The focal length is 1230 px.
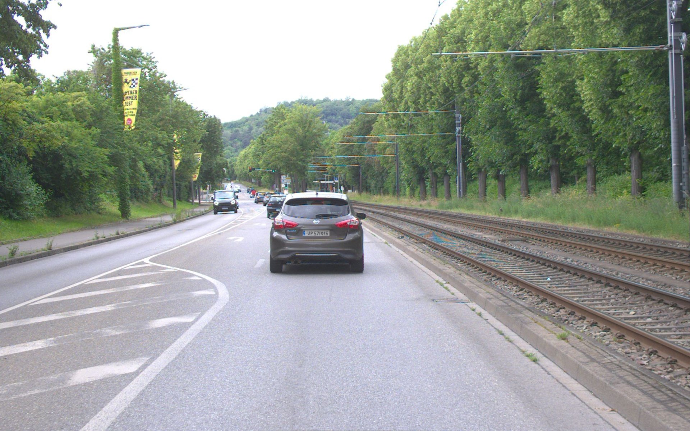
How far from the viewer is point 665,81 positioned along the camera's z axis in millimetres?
43523

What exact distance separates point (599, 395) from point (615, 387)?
51 centimetres

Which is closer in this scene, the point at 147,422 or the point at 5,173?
the point at 147,422

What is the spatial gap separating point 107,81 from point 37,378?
6301 centimetres

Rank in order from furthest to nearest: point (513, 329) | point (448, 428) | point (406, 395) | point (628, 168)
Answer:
point (628, 168) > point (513, 329) > point (406, 395) > point (448, 428)

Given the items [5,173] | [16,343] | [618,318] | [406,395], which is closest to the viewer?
[406,395]

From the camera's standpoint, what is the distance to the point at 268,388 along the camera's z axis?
31.9ft

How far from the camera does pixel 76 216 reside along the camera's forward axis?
58.5 m

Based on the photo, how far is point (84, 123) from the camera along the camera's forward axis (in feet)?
185

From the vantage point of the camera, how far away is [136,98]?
230ft

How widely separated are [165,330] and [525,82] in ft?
176

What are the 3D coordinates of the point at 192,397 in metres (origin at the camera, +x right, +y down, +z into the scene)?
(-1.12, 1.39, 9.24)

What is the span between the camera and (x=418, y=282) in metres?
20.4

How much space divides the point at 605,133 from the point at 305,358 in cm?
4897

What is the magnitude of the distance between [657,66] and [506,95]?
30879mm

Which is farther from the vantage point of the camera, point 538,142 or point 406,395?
point 538,142

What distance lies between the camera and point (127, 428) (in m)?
8.10

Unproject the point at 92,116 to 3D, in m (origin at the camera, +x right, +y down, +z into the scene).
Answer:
(-12.49, -4.69, 61.50)

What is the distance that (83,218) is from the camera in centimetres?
5686

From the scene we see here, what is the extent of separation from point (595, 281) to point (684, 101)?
19.5m

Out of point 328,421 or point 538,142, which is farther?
point 538,142

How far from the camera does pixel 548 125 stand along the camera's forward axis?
64677 millimetres

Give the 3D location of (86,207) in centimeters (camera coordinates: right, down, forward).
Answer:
(-1324, -18, 6359)
